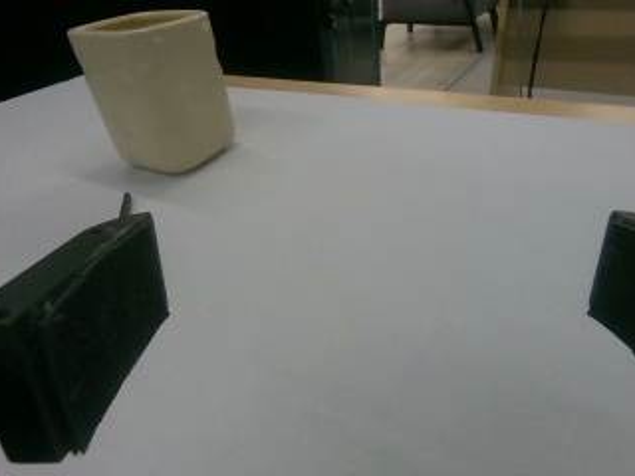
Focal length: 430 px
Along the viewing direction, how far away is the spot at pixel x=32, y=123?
About 51.0 cm.
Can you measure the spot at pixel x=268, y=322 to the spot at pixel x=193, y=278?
About 6.1 cm.
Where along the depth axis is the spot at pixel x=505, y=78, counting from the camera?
About 145.1 cm.
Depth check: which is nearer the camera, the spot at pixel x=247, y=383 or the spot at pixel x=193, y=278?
The spot at pixel x=247, y=383.
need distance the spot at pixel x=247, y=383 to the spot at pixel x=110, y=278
About 12.6 cm.
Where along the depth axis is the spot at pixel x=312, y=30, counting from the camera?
About 153.8 cm.
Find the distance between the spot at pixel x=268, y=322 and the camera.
About 21.4 cm.
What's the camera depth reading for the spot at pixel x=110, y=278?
About 7.4 cm.
